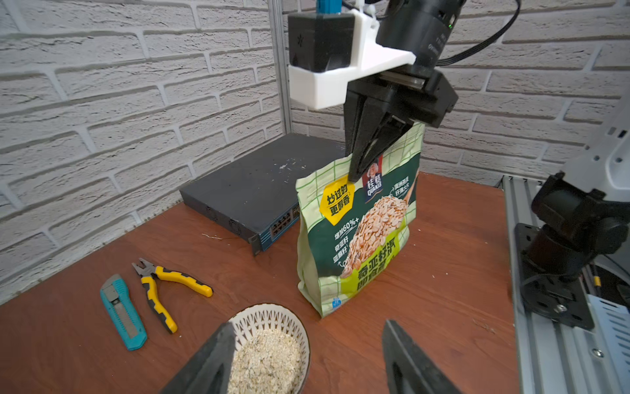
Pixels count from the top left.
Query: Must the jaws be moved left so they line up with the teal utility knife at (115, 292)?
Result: yep
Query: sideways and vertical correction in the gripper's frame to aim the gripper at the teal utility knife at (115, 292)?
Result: Shift 0.322 m to the left and 0.198 m down.
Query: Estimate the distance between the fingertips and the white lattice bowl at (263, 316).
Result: About 0.218 m straight-line.
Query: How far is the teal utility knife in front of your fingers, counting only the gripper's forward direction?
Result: It's 0.201 m.
